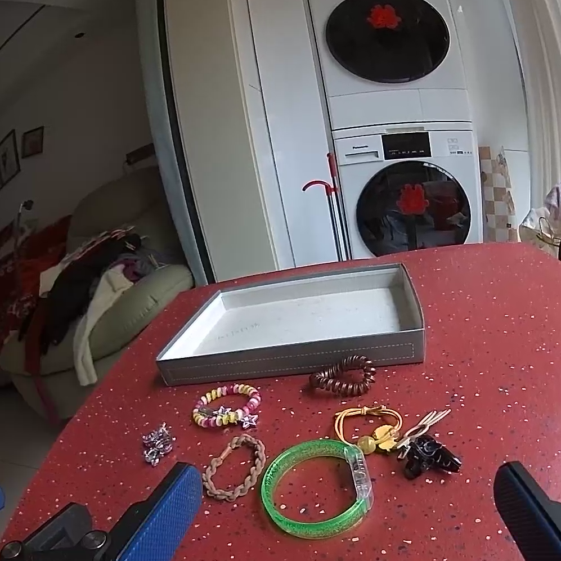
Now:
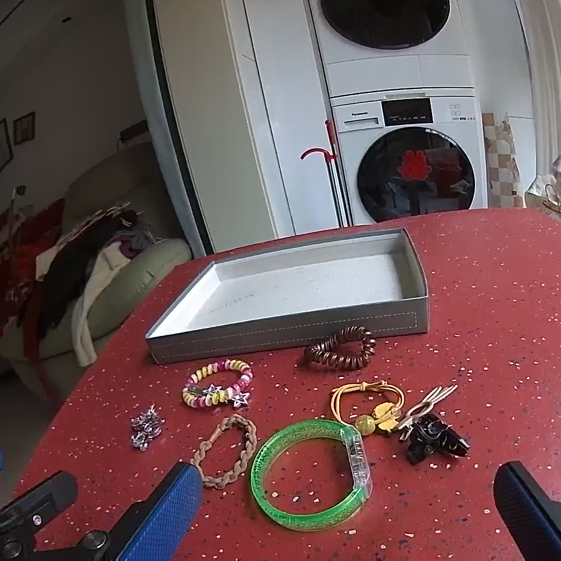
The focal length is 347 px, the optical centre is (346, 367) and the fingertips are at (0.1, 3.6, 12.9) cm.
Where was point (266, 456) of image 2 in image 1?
[275, 472]
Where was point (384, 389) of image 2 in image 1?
[383, 413]
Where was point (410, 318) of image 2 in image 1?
[407, 348]
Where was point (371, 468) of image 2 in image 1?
[372, 483]
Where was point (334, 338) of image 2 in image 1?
[337, 366]
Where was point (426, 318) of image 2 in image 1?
[422, 349]
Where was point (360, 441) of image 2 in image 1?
[362, 458]
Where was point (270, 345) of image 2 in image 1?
[277, 372]
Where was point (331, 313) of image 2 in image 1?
[334, 343]
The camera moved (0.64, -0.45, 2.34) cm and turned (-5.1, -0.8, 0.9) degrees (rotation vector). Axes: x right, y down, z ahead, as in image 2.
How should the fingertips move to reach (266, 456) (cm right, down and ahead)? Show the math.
Same point in image 1: (275, 472)
Lens distortion: small
With the camera's turn undone = (275, 472) rotated by (5.1, 0.8, -0.9) degrees = (283, 440)
Disparity in x = 283 - 266 = 17 px
Pixels from centre = 283 - 346 = -63 px
Depth = (focal length × move right - pixels from centre × move ahead) / disparity = (347 × 0.64 - (-63) × 2.34) / 17 = (222.08 - (-147.42)) / 17 = 369.5 / 17 = 21.7 cm
Right of the camera ≈ -5.2 cm
Down from the camera ≈ 5.8 cm
Offset = (right, down, depth) - fingertips = (-5.2, 5.8, 21.7) - (0.1, 3.6, 12.9) = (-5.3, 2.2, 8.8) cm
Would closing now pinch that exact spot? no
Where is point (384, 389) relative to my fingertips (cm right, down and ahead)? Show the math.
Same point in image 1: (383, 413)
Lens distortion: small
With the camera's turn undone = (383, 413) rotated by (5.1, 0.8, -0.9) degrees = (388, 381)
Disparity in y = 381 - 389 = -8 px, too small to triangulate
Depth ≈ 25.5 cm
Right of the camera = (x - centre x) × depth / focal length = (384 - 346) × 25.5 / 347 = 2.8 cm
Down from the camera = (y - centre y) × depth / focal length = (389 - 367) × 25.5 / 347 = 1.6 cm
Offset = (right, down, depth) - fingertips = (2.8, 1.6, 25.5) - (0.1, 3.6, 12.9) = (2.7, -2.0, 12.6) cm
Would closing now pinch that exact spot? no
